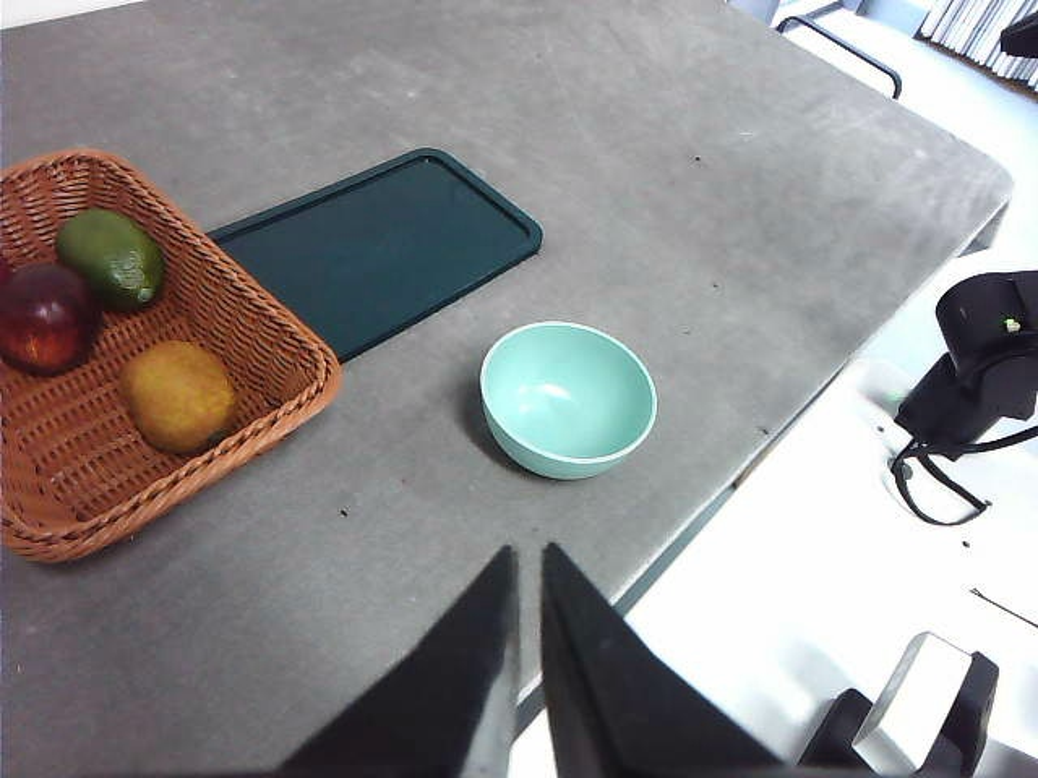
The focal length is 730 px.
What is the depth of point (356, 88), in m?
0.756
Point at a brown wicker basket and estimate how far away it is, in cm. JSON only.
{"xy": [85, 482], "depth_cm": 43.2}
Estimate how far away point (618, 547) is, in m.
0.482
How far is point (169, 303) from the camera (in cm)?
52.3
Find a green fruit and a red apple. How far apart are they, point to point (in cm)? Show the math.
Green fruit: at (102, 243), depth ≈ 47.9 cm
Red apple: at (49, 307), depth ≈ 43.9 cm
Gap across the image ≈ 4.6 cm
Depth gap = 47.9 − 43.9 = 4.0 cm
Straight-line distance = √(gap across the image² + depth gap²) = √(4.6² + 4.0²) = 6.1 cm
